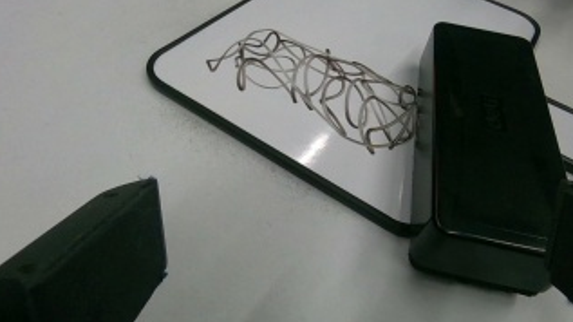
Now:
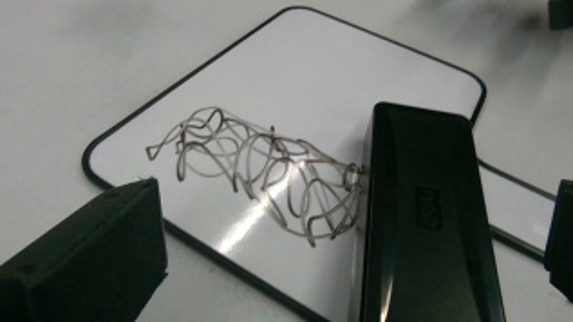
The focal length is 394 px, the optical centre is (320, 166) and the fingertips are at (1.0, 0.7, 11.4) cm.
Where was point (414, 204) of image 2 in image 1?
[479, 109]
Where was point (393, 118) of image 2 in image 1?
[453, 36]
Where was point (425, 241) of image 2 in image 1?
[491, 140]
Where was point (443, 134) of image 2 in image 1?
[505, 53]
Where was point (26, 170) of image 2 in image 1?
[93, 75]
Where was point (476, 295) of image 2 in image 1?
[543, 187]
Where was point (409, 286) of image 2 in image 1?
[477, 176]
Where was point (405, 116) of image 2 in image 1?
[466, 35]
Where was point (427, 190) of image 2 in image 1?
[491, 99]
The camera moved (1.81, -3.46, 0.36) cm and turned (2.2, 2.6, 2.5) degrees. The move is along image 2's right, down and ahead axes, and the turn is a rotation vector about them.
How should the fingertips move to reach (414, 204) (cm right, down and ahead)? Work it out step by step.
Match in image 1: (479, 109)
Lens distortion: small
Corrected for the turn = (479, 109) rotated by (-2.2, -2.6, -2.5) degrees = (456, 119)
Disparity in y = 119 - 204 = -85 px
Pixels from centre = 119 - 166 = -47 px
Depth = (focal length × move down - pixels from centre × move ahead) / disparity = (394 × (-3.46) - (-47) × 0.36) / (-85) = (-1363.24 - (-16.92)) / (-85) = -1346.32 / (-85) = 15.8 cm
Right of the camera = (x - centre x) × depth / focal length = (414 - 320) × 15.8 / 394 = 3.8 cm
Down from the camera = (y - centre y) × depth / focal length = (204 - 166) × 15.8 / 394 = 1.5 cm
From the fingertips = (right, down, depth) - fingertips = (3.8, 1.5, 15.8) - (1.0, 0.7, 11.4) = (2.8, 0.8, 4.4) cm
If I closed now, would that point be between the fingertips? no
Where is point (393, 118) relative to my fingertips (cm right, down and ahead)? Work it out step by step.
Match in image 1: (453, 36)
Lens distortion: small
Corrected for the turn = (453, 36) rotated by (-2.2, -2.6, -2.5) degrees = (427, 49)
Disparity in y = 49 - 118 = -69 px
Pixels from centre = 49 - 166 = -117 px
Depth = (focal length × move down - pixels from centre × move ahead) / disparity = (394 × (-3.46) - (-117) × 0.36) / (-69) = (-1363.24 - (-42.12)) / (-69) = -1321.12 / (-69) = 19.1 cm
Right of the camera = (x - centre x) × depth / focal length = (393 - 320) × 19.1 / 394 = 3.5 cm
Down from the camera = (y - centre y) × depth / focal length = (118 - 166) × 19.1 / 394 = -2.3 cm
From the fingertips = (right, down, depth) - fingertips = (3.5, -2.3, 19.1) - (1.0, 0.7, 11.4) = (2.5, -3.0, 7.7) cm
If I closed now, would that point be between the fingertips? no
